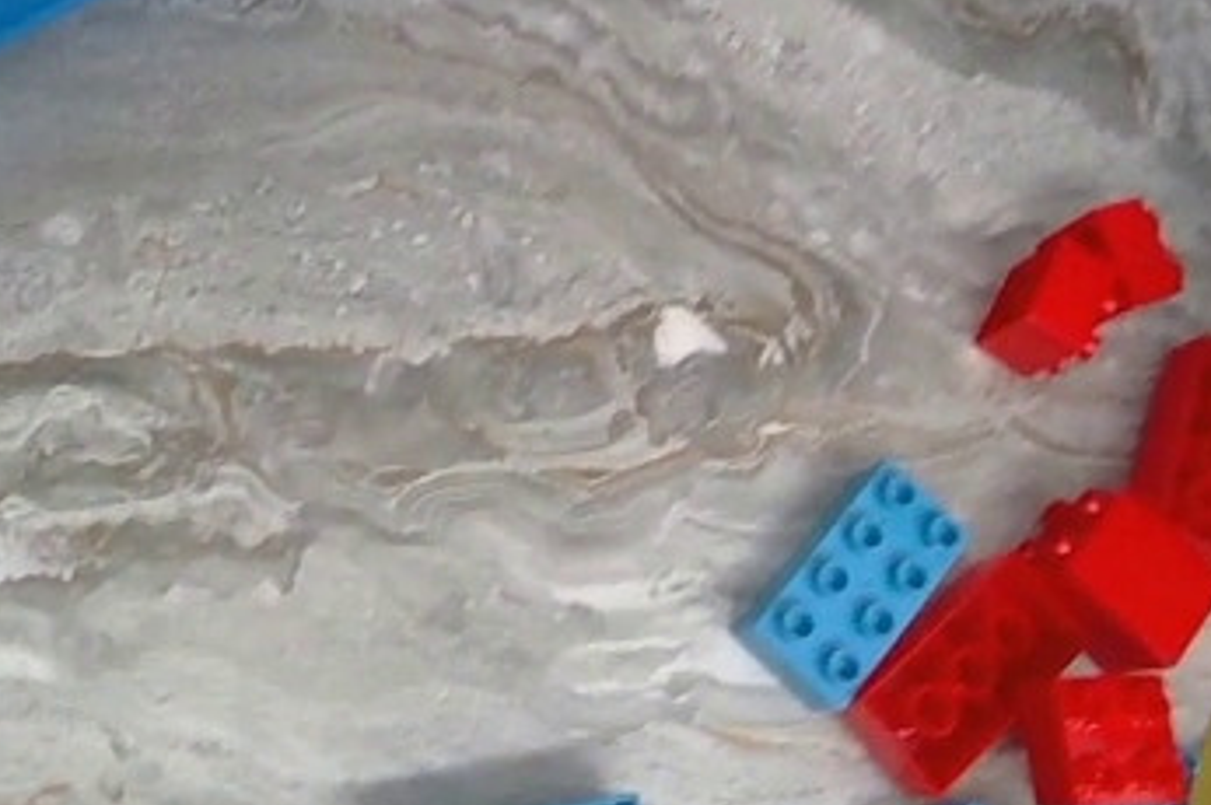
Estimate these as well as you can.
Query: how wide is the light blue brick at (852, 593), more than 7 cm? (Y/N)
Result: N
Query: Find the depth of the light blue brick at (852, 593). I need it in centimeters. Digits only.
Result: 36.7
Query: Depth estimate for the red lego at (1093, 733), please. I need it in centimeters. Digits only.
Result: 34.2
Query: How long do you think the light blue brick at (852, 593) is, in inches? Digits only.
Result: 2.6
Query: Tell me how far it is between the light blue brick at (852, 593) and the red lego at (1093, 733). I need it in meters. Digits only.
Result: 0.067
